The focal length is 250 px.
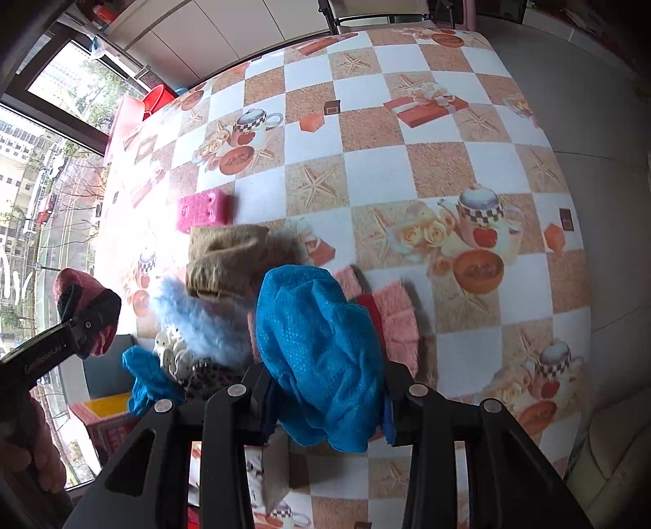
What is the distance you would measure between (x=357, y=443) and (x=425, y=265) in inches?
6.74

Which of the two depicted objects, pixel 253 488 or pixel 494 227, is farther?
pixel 494 227

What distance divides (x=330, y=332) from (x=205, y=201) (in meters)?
0.245

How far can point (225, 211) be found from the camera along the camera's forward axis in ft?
0.856

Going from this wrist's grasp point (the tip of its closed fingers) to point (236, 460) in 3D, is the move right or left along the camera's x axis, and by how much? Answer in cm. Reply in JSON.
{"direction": "left", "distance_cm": 2.4}

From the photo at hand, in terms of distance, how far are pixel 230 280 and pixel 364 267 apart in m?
0.118

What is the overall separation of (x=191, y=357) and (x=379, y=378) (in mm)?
224

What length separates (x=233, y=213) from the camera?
0.267 metres

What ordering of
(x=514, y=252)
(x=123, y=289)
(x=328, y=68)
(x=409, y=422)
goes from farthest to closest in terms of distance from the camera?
(x=123, y=289) > (x=328, y=68) > (x=514, y=252) > (x=409, y=422)

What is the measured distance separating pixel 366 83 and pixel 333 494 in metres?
0.492

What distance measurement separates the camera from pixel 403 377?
0.287 ft

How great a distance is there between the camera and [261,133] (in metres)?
0.271

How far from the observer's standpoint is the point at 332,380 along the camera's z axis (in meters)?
0.080

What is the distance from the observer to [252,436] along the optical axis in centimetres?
6.4

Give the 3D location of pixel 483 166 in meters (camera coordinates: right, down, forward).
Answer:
(0.160, -0.116, 0.204)

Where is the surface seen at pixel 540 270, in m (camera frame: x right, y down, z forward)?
(0.209, -0.007, 0.181)

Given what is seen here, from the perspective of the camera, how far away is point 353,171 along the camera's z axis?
0.237 metres

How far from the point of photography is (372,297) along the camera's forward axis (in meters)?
0.215

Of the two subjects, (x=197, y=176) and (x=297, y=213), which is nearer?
(x=297, y=213)

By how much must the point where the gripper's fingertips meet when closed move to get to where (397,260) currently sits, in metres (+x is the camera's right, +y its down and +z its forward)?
(0.061, -0.052, 0.090)

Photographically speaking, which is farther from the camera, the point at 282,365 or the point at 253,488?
the point at 253,488

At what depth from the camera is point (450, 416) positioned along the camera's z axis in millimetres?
62

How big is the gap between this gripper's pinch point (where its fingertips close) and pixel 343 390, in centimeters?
5.0

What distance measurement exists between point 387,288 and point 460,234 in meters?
0.087

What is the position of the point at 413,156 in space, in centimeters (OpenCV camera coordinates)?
(8.7, -12.4, 22.4)

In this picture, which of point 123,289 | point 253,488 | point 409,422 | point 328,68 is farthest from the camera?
point 123,289

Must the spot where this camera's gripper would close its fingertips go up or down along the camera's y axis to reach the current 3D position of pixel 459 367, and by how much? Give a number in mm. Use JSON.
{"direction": "down", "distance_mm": 44}
